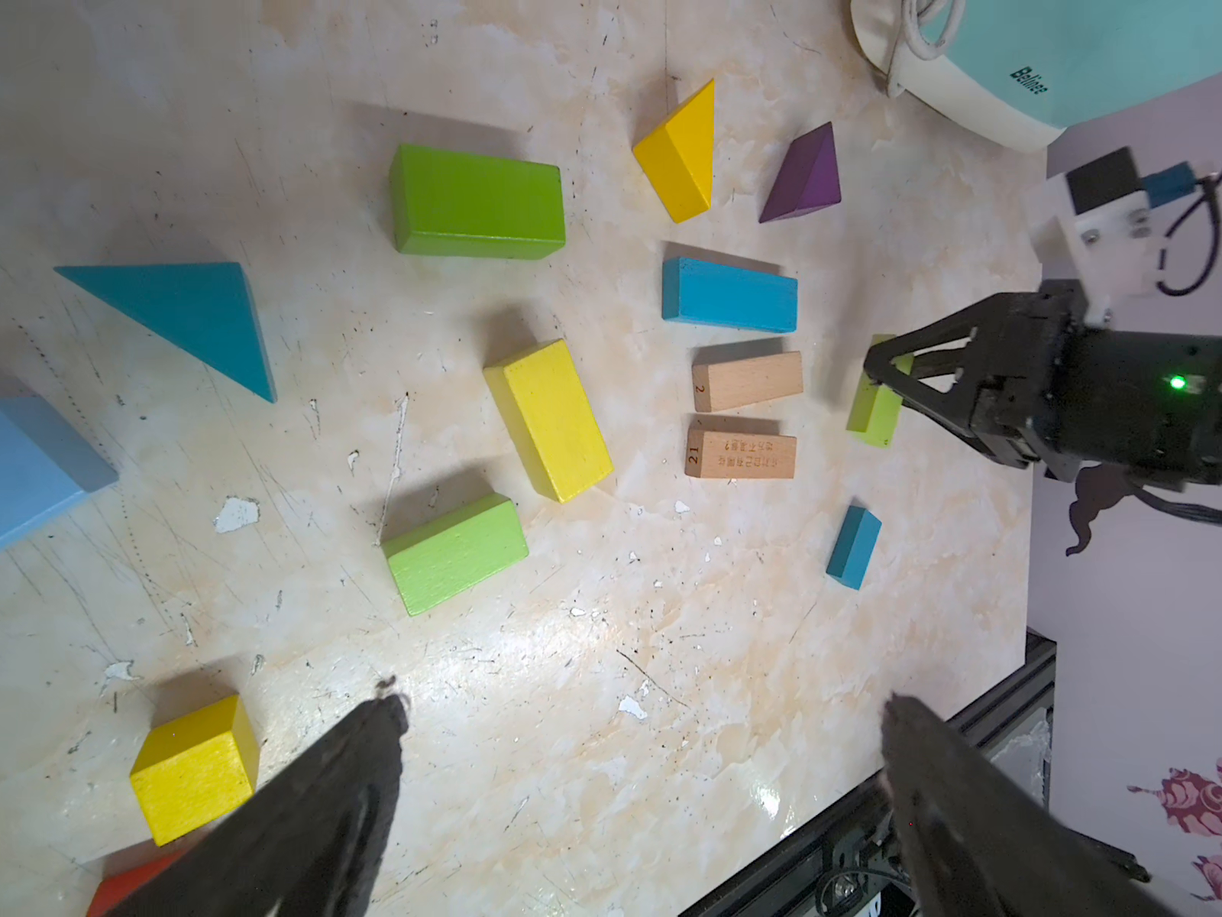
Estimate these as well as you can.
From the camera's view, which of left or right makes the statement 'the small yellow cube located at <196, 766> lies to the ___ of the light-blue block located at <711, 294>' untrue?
Right.
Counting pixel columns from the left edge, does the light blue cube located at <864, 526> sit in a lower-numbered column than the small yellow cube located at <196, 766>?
No.
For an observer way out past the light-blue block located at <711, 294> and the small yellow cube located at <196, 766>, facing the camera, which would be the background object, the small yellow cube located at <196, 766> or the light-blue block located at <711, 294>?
The small yellow cube.
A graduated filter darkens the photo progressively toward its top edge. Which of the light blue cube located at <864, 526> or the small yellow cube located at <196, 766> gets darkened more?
The light blue cube.
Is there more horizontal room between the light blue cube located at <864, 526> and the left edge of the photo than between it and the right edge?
Yes.
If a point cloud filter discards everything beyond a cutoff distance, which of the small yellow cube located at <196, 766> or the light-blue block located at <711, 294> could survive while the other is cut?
The small yellow cube.
